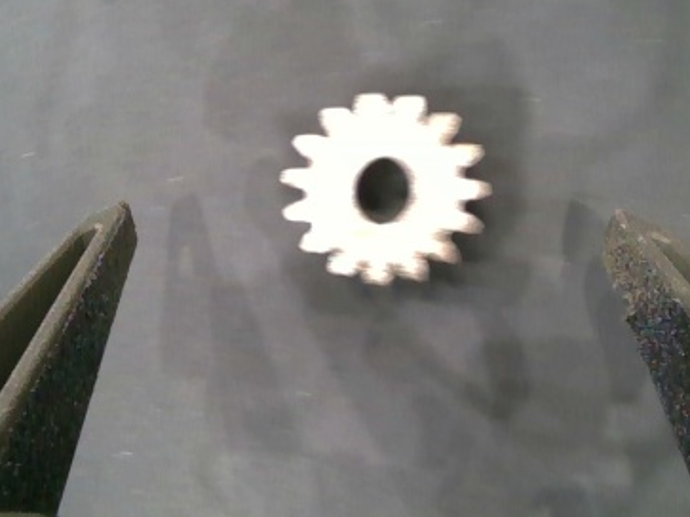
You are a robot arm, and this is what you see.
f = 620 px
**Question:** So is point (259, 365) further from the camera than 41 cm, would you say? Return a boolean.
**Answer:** false

